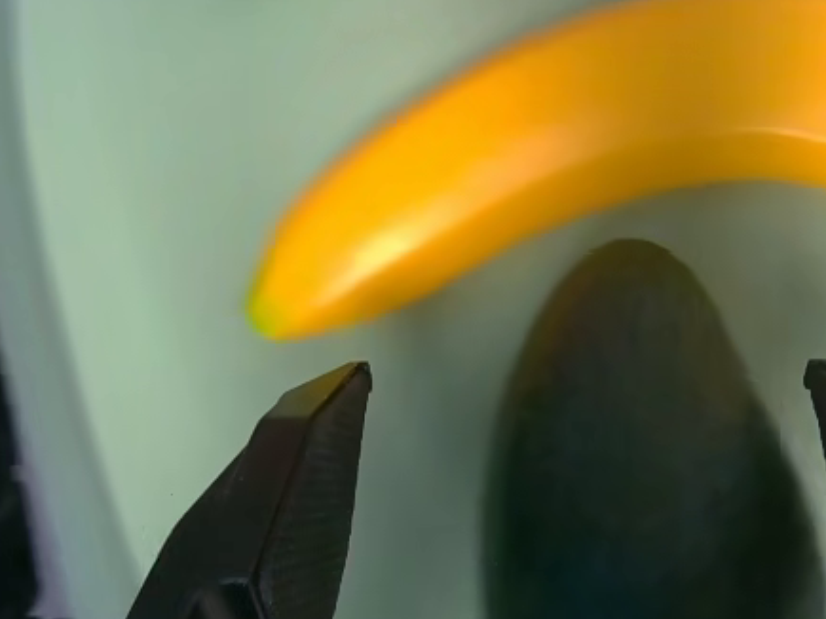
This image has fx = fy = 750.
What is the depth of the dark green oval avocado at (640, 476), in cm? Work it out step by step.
Real span ~ 6.3 cm
Edges: (487, 476), (796, 476)
Span in pixels = 796 - 487 = 309 px
Depth = focal length * real span / span in pixels = 750 * 6.3 / 309 = 15.3 cm
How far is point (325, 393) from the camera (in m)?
0.110
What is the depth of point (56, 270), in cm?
16.9
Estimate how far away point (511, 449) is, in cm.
15.7
